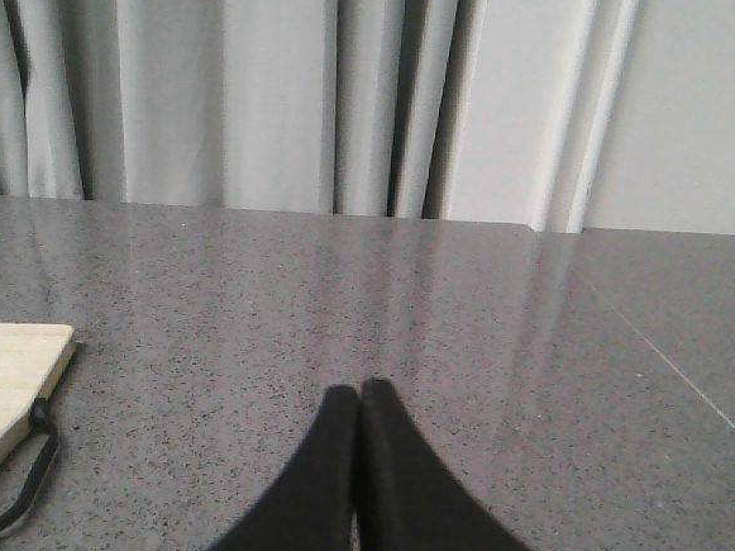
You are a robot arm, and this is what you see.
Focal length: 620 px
In this picture, how far from the camera is the spot at (438,61), in meters? Number only.

0.724

Estimate the camera's range to the spot at (400,404). Use meters. Number only.

0.104

Depth reading at the spot at (464,127), in meters? Number only.

0.754

Checking: how far is the spot at (629,242) from my camera right now, in meters? Number only.

0.796

Looking at this photo, what's the depth of the spot at (558,1), in meters? Number only.

0.702

Work out how far the spot at (419,475) is from the camera's viewpoint. Use meters. Number only.

0.083

Estimate how far from the lens the spot at (337,119) is. Use meters. Number only.

0.740

Estimate how far the spot at (438,61) lies from the spot at (629,242) in the physical scene. Use meters. Number only.

0.335

